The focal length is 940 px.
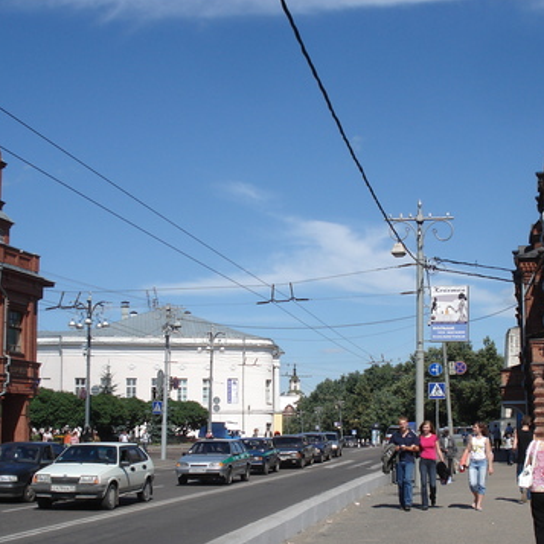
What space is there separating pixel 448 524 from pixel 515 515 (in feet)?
7.51

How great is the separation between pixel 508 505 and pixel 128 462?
348 inches

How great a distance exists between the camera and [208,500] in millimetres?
23068

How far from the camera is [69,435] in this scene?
49.0 meters

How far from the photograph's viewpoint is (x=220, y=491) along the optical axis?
2669cm

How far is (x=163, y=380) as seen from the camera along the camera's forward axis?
49402mm

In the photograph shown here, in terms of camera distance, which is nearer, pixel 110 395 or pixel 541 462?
pixel 541 462

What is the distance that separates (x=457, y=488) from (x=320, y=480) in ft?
20.5

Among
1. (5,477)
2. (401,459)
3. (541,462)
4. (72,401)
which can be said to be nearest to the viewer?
(541,462)

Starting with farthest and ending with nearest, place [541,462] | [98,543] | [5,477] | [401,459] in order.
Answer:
[5,477]
[401,459]
[98,543]
[541,462]

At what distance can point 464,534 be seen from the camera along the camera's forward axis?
563 inches

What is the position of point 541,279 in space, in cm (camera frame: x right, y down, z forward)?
(1255, 33, 4315)

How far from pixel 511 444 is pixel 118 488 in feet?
86.4

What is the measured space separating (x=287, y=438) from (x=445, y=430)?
314 inches

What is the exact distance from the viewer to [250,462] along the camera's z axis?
37.8m

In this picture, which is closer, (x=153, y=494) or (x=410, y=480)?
(x=410, y=480)

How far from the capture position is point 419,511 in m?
18.4

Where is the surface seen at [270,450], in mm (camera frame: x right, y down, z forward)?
(-77, 7786, 40744)

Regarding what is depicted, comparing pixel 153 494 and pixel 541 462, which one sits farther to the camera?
pixel 153 494

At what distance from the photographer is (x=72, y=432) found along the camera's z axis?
5561cm

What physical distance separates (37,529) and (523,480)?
901 cm

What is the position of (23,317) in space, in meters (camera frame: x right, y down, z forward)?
(-13.78, 2.58, 53.28)

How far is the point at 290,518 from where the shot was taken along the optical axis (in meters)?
13.2
